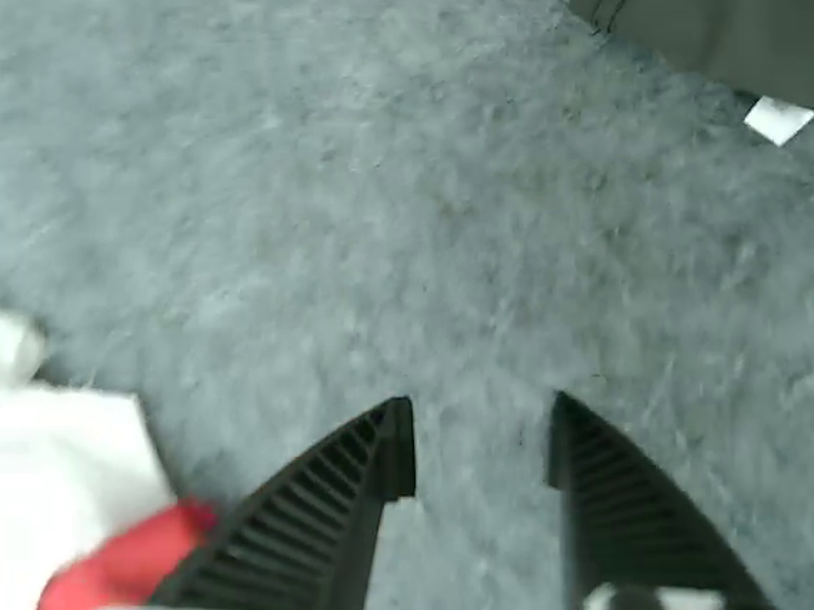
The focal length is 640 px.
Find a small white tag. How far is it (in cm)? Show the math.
Position in the image: (778, 118)
Edges: (757, 102), (798, 131)
Apparent size = sqrt((798 - 757)**2 + (131 - 102)**2) = 50 px
Real size ~ 1.7 cm
Depth = focal length * real size / apparent size = 640 * 1.7 / 50 = 21.8 cm
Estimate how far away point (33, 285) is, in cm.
25.7
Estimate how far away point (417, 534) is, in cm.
23.5
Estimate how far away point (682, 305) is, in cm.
22.5
